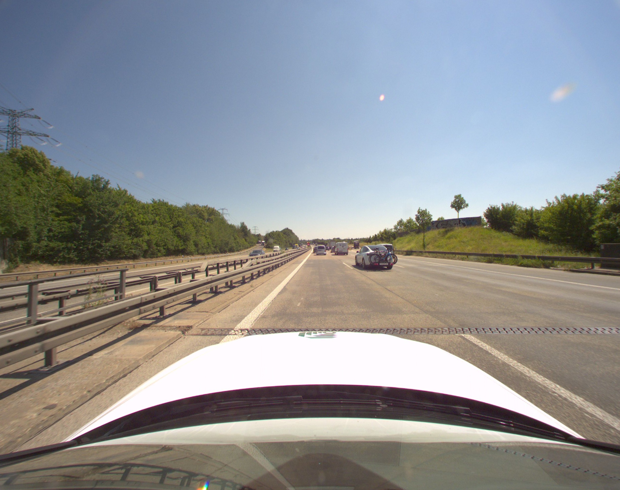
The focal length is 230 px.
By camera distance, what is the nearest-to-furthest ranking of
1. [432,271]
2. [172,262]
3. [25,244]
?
[432,271] → [25,244] → [172,262]

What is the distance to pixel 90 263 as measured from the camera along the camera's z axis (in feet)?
93.7

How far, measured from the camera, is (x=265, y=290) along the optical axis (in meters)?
8.23

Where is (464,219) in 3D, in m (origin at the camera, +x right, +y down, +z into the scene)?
(28.70, -4.63, 44.41)

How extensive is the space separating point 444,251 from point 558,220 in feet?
32.8

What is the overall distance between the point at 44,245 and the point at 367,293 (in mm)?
33998

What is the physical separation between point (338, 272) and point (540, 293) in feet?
28.1

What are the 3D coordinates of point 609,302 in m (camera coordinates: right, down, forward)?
(7.35, 1.45, 5.77)

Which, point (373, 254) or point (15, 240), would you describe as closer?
point (373, 254)

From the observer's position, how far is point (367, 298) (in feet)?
21.6

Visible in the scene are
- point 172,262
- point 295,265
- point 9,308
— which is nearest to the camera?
point 9,308

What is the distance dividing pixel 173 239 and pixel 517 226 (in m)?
58.8

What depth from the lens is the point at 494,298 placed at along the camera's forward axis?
20.9 ft

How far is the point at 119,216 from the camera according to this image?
30135mm

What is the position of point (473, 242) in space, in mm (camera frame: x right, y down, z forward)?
(19964, -83, 29197)

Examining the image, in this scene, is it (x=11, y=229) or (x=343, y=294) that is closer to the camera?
(x=343, y=294)

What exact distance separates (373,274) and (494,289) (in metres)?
5.28

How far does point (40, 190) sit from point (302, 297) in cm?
3521

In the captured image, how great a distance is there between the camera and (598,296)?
6382mm

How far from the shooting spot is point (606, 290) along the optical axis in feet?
23.9

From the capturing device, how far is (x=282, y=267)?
18526 mm

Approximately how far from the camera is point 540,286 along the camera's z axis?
803 centimetres

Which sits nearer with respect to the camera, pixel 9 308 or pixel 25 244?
pixel 9 308
